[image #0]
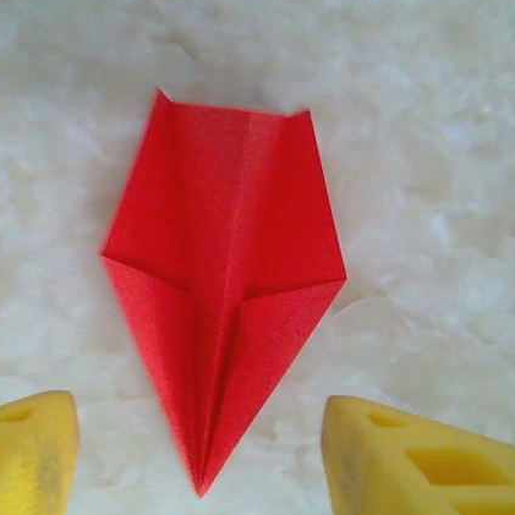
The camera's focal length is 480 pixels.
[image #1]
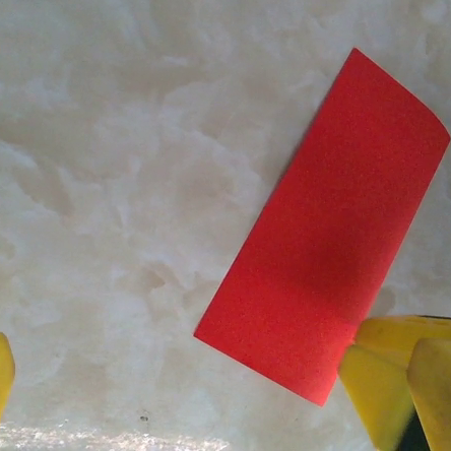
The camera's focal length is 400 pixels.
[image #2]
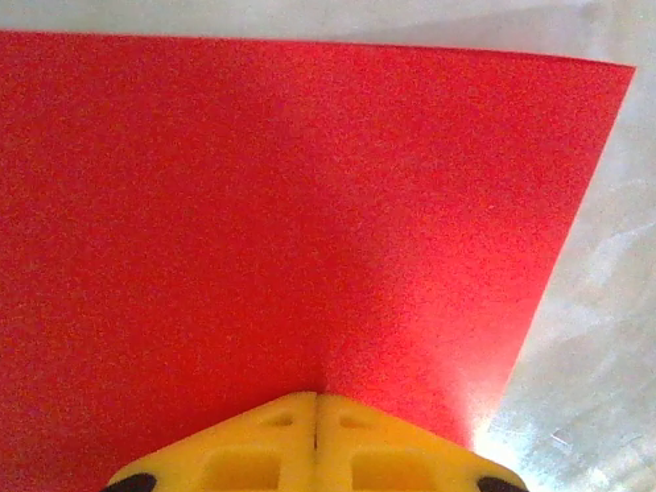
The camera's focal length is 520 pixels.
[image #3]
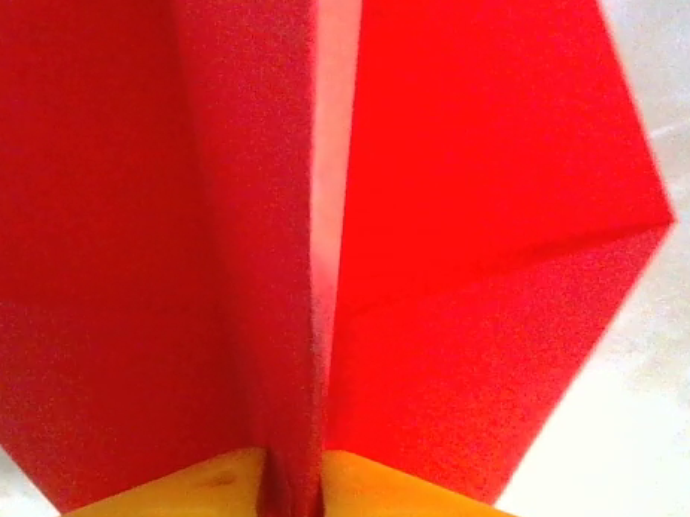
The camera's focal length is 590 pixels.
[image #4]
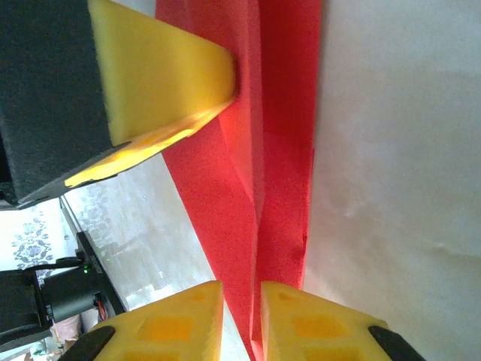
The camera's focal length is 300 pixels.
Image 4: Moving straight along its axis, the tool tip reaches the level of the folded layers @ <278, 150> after 0.9 inches.
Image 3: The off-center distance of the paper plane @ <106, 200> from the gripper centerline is 1.2 inches to the left.
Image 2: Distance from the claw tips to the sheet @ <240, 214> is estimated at 1.8 inches.
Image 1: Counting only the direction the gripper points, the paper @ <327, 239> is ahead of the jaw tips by 5.4 inches.
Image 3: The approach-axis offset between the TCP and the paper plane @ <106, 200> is 0.8 inches.
